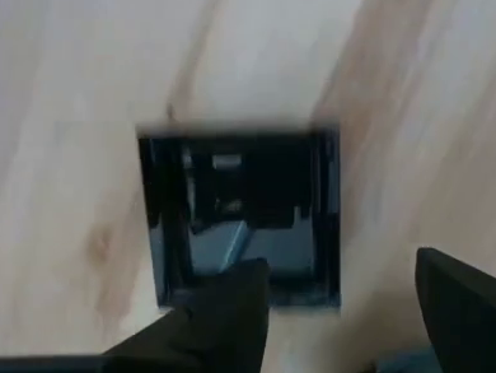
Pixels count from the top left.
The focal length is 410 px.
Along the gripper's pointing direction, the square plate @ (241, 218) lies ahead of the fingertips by 3.6 centimeters.
